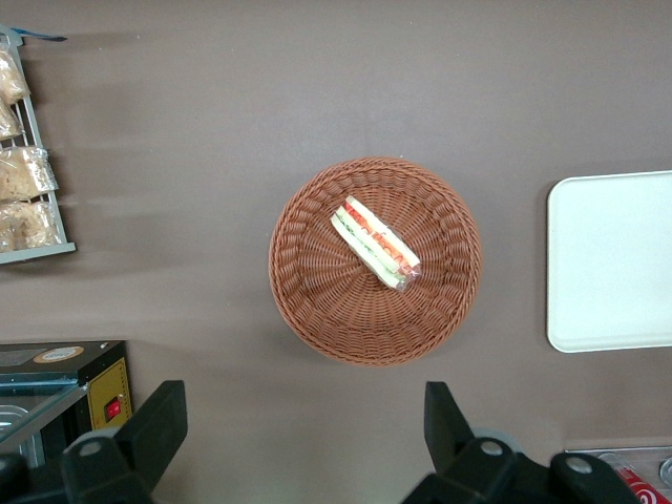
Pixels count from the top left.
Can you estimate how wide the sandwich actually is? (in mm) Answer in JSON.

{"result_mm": 50}

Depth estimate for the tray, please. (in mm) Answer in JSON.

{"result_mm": 607}

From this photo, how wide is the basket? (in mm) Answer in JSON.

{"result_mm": 290}

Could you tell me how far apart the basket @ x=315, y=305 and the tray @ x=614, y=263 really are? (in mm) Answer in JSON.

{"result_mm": 453}

